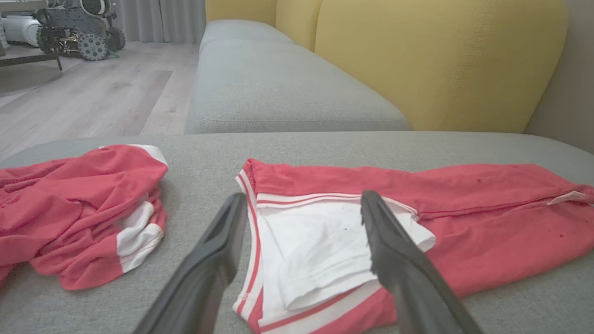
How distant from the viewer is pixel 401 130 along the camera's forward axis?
75.2cm

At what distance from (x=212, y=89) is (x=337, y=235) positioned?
0.621 metres

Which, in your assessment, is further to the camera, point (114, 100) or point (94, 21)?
point (94, 21)

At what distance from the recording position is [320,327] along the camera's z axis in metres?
0.185

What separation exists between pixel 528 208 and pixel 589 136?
1.892ft

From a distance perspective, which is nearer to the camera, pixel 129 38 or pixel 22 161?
pixel 22 161

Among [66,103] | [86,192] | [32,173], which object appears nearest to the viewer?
[86,192]

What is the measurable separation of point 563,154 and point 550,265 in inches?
15.65

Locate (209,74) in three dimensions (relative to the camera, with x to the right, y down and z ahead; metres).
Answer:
(-0.269, -0.285, 0.897)

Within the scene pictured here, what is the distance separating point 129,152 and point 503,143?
0.621 m

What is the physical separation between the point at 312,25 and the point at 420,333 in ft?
5.898

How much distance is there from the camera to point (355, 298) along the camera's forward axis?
204 millimetres

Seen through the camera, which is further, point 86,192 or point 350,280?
point 86,192

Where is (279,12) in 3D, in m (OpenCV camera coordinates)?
(-0.141, -1.290, 2.440)

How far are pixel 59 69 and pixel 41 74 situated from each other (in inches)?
5.86

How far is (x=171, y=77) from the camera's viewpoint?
2.087 m

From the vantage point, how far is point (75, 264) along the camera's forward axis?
0.685 feet

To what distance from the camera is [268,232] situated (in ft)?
0.845

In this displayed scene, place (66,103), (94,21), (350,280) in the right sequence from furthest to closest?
(94,21), (66,103), (350,280)

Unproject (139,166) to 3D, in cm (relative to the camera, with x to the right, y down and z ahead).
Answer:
(-16.1, 0.0, 29.7)

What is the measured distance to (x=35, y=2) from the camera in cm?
163.4

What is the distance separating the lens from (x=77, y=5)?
2.336 meters

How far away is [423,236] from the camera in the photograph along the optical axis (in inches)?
9.21
